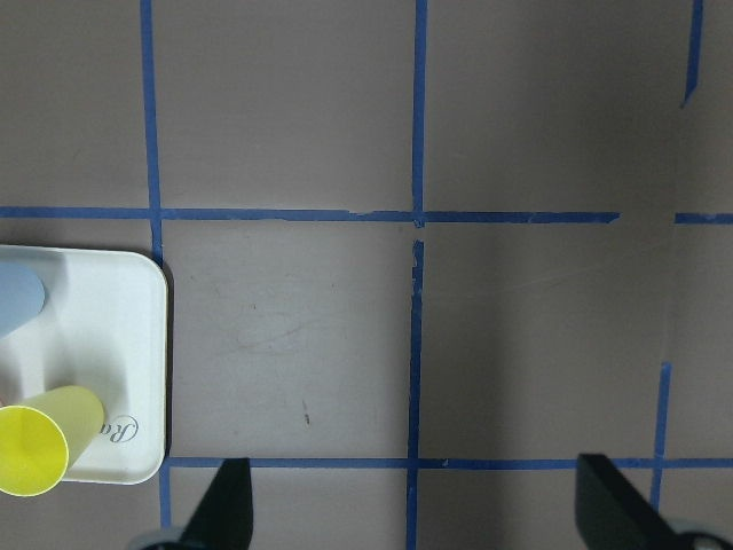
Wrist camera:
Input: Figure out the distance from the fingertips to the IKEA cup at (57,417). (Unit: centimetres) Use a full sentence.
Output: The gap from the gripper tips to the IKEA cup at (57,417) is around 38cm.
